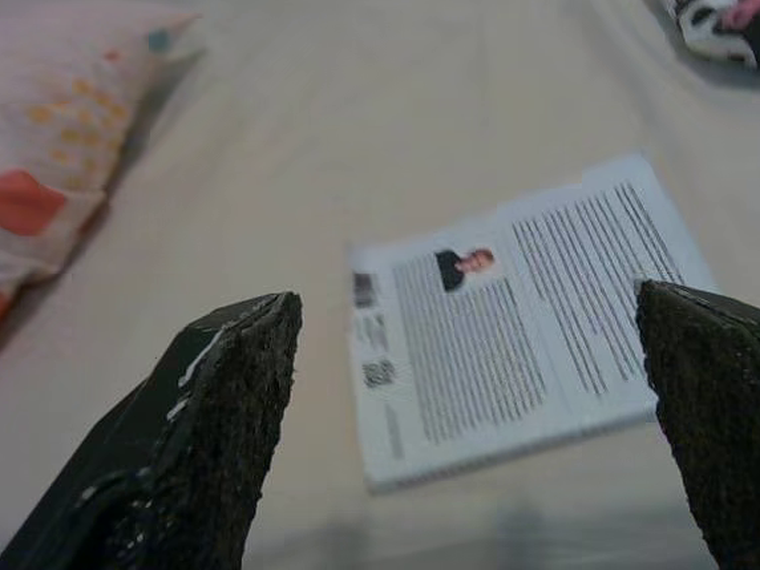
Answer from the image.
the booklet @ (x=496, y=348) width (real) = 194mm.
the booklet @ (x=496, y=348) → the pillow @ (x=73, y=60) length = 454mm.
